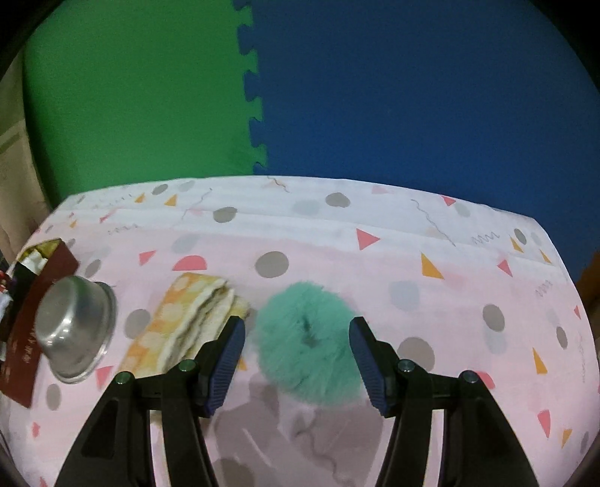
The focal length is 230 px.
<question>camera to the fluffy teal scrunchie distance pls</question>
<answer>15.3 cm.</answer>
<question>What's the extra depth of the surface at [439, 176] beyond the surface at [146, 256]?</question>
<answer>5.5 cm.</answer>
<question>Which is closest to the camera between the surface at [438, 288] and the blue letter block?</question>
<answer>Not visible.</answer>
<question>What distance separates the surface at [339, 387] from the camera?</question>
<answer>13.2 cm.</answer>
<question>Point to the folded yellow-orange cloth, then give the depth in centimeters.</question>
<answer>[187, 321], 13.5 cm</answer>
